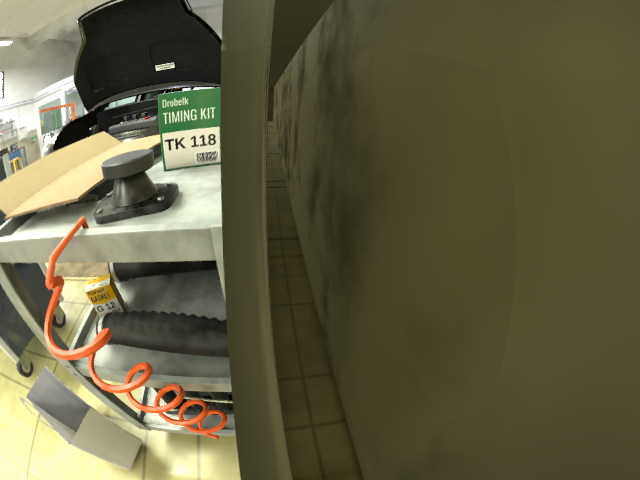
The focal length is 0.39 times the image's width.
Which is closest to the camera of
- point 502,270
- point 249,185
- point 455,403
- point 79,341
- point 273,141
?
point 249,185

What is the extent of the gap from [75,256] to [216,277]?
16.98 inches

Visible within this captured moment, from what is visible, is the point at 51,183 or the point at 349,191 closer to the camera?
the point at 51,183

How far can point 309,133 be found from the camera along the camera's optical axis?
1196 mm

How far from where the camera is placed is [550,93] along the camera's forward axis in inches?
4.64

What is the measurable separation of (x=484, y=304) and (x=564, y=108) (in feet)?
0.68

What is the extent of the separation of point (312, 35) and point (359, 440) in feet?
5.84

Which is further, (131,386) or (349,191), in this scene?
(349,191)

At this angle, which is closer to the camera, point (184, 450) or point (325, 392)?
point (184, 450)

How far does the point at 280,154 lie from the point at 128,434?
12.306 feet

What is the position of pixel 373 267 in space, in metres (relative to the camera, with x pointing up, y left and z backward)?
(-0.058, -0.113, -0.519)

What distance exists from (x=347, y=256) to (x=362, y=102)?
40.6 cm

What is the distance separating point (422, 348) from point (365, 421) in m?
0.39

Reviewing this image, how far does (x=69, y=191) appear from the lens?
0.24 m

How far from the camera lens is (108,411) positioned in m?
0.54

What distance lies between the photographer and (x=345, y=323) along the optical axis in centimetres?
72.4

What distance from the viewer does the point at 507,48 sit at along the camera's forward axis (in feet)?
0.47

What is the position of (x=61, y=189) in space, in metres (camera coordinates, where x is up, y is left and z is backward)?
(0.084, 0.431, -0.250)

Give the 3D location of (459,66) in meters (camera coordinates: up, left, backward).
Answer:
(0.208, -0.168, -0.216)

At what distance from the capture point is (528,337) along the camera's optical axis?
16.0 centimetres

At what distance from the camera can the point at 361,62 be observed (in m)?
0.49

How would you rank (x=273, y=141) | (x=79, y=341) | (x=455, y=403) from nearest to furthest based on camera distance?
(x=455, y=403), (x=79, y=341), (x=273, y=141)

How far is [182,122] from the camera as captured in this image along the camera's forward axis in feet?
1.22
